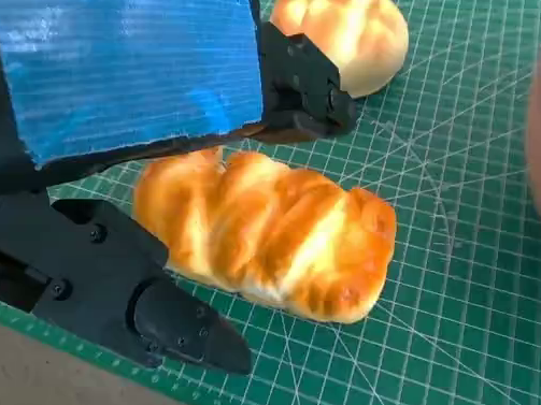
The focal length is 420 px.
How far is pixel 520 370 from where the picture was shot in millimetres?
163

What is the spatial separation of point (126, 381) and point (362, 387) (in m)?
0.097

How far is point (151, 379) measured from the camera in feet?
0.568

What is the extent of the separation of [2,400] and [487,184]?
240mm

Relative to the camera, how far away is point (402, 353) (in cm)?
17.0

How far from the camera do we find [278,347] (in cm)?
17.5

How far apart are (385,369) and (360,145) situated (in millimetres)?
112

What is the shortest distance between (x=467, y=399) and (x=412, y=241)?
0.067 metres

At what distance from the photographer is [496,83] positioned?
238 millimetres

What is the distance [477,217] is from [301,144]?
93 mm

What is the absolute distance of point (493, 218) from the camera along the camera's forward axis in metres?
0.196

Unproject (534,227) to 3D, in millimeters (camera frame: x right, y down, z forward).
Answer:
(120, 11, 192)

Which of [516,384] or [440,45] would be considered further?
[440,45]

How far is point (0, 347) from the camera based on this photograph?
0.615 ft

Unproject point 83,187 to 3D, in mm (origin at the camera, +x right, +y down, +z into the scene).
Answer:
(-102, -8, 227)

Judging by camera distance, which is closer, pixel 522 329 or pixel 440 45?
pixel 522 329

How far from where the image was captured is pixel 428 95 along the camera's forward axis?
0.238 meters

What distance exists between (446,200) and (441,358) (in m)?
0.074

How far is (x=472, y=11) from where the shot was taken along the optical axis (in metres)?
0.269

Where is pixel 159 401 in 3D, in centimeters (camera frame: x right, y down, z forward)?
(-4.5, 8.1, 17.0)

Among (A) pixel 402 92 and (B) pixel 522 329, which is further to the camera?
(A) pixel 402 92
